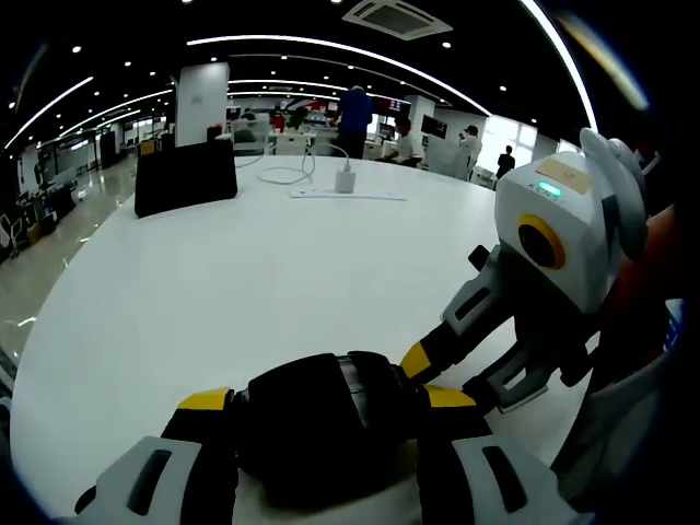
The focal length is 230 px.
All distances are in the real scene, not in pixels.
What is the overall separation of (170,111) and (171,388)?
6.25 metres

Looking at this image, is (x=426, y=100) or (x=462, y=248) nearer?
(x=462, y=248)

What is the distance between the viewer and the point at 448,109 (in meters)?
5.14

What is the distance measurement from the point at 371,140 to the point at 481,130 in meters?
3.77

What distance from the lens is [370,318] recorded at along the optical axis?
22.2 centimetres

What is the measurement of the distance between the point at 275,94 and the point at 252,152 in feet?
13.11

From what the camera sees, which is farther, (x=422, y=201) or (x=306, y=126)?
(x=306, y=126)

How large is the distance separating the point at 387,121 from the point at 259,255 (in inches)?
189.71

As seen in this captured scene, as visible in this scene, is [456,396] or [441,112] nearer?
[456,396]

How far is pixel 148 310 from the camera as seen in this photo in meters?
0.18

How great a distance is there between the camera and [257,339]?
18.4 centimetres

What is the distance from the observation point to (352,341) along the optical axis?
7.76 inches

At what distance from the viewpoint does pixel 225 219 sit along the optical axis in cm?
35.3

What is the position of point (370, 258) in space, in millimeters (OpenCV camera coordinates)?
(43, -24, 310)

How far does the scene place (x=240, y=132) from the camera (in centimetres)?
238.7

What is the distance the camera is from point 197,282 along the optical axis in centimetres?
22.4

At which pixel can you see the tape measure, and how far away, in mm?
(327,431), 63 mm

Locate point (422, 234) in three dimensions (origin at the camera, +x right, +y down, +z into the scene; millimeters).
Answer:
(156, -77, 405)
